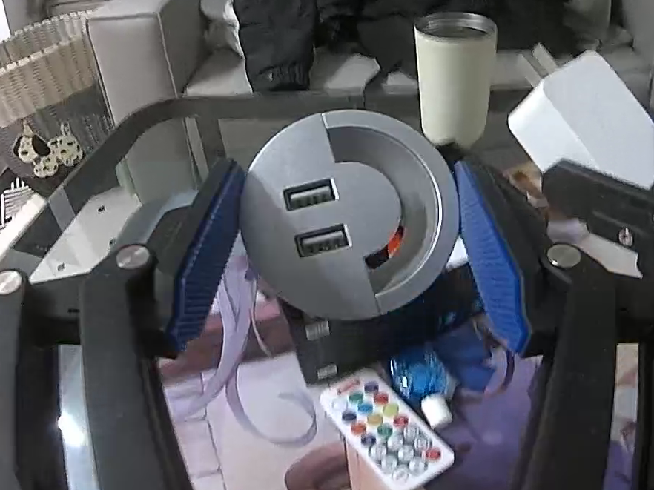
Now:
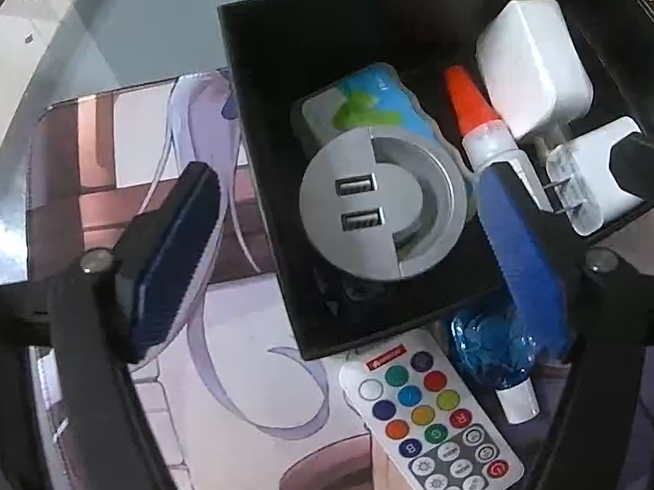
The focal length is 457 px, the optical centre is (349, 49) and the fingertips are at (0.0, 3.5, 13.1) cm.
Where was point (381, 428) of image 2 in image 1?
[348, 428]
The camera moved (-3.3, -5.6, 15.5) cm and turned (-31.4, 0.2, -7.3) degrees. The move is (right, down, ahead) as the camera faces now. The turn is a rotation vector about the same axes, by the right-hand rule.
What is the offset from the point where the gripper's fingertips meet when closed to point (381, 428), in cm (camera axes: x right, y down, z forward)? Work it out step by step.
Match in image 1: (348, 428)
Lens distortion: too large to triangulate
Depth ~ 12.6 cm
Right of the camera ~ 1.2 cm
Down from the camera ~ 14.1 cm
From the fingertips = (right, down, depth) - fingertips = (1.2, 14.1, 12.6) - (0.0, 3.5, 13.1) = (1.2, 10.6, -0.5) cm
Would the fingertips close on that exact spot? no
